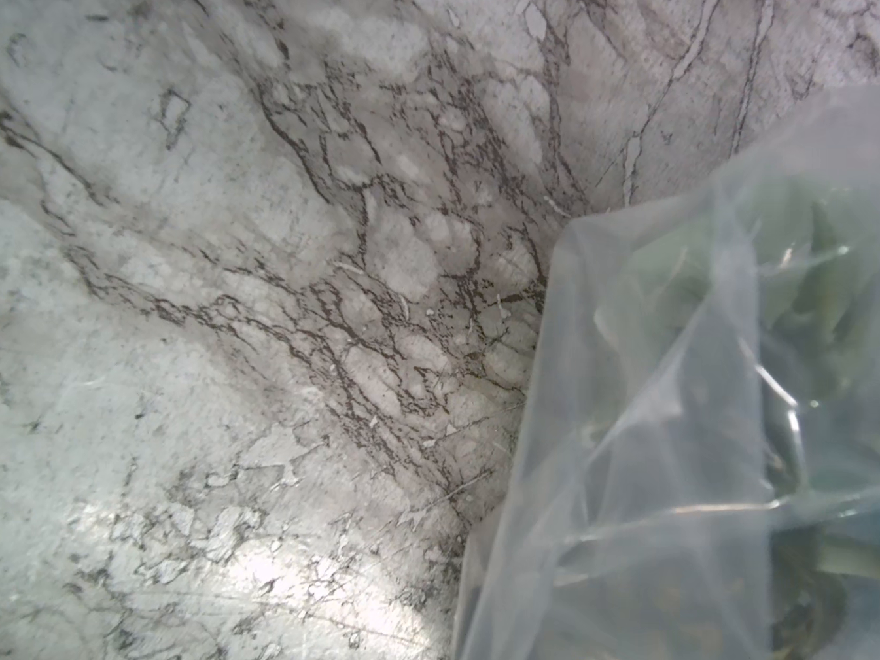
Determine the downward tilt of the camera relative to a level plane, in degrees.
Approx. 76 degrees
